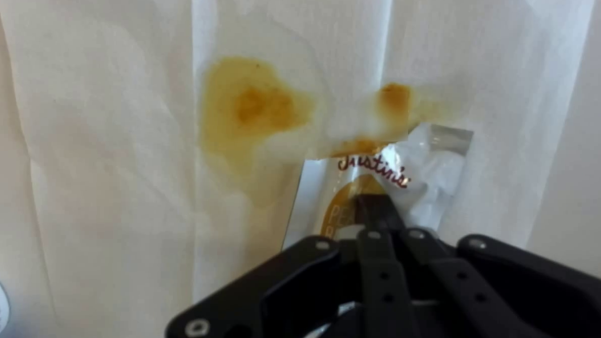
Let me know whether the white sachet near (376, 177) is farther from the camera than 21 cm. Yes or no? no
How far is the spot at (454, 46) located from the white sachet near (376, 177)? ~6.5 cm
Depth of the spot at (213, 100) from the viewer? ~17.0 cm
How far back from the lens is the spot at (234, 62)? ~16.4 cm
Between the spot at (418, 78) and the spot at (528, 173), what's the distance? ~6.9 cm
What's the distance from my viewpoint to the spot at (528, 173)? ~17.0 cm
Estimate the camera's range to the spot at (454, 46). ~15.6 cm
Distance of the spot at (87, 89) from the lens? ~17.2 cm
